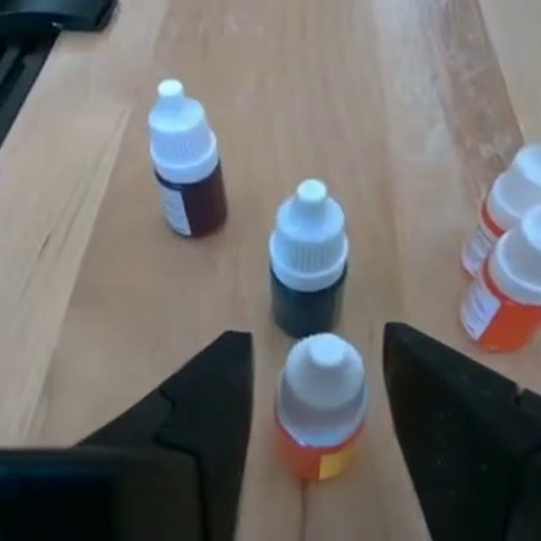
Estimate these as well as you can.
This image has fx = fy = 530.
Query: The small dropper bottle seen at x=186, y=159 would vanish from the frame earliest under a pan in which direction, right or left?
Result: right
Query: Suppose you trimmed away the left half of the picture. Would most of the small dropper bottle seen at x=186, y=159 remain?
Result: no
Query: In a depth map from this camera where larger values mean farther, would the small orange-labelled bottle seen at x=322, y=390 have a larger value than the small dropper bottle seen at x=186, y=159?
Result: no
Query: Rotating the picture 90 degrees counterclockwise, which would sit farther left, the small dropper bottle seen at x=186, y=159 or the small orange-labelled bottle seen at x=322, y=390?
Result: the small dropper bottle
